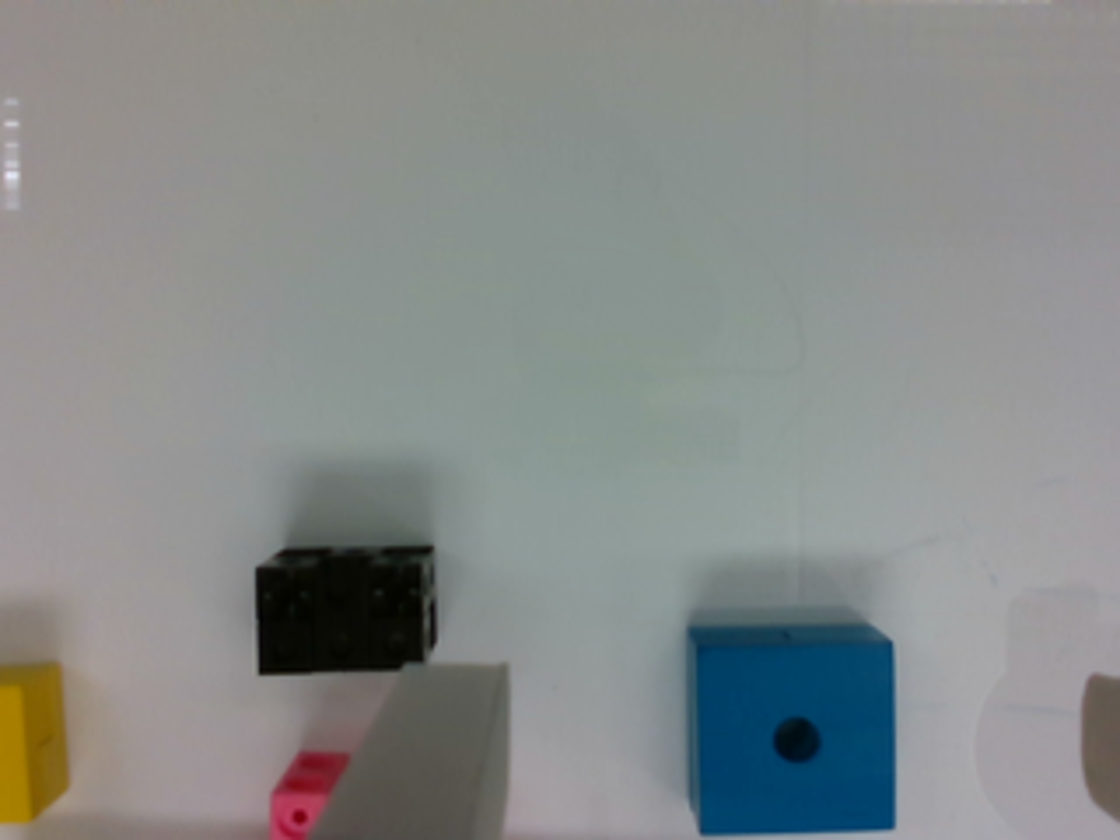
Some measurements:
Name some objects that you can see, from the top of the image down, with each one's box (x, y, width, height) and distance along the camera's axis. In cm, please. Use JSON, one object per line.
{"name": "black block", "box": [256, 546, 182, 130], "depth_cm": 37.5}
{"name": "blue cube", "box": [690, 623, 206, 210], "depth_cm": 40.0}
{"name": "yellow block", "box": [0, 665, 70, 157], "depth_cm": 39.1}
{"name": "pink cube", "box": [270, 752, 80, 88], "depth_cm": 37.7}

